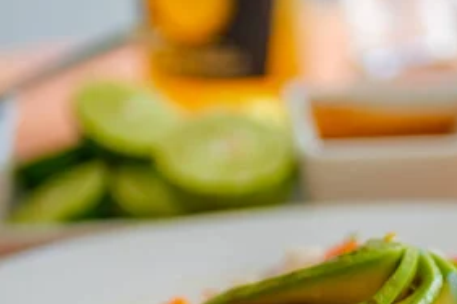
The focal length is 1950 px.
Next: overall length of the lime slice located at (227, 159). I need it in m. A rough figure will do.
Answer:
about 0.04 m
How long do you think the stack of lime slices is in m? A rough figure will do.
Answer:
about 0.09 m
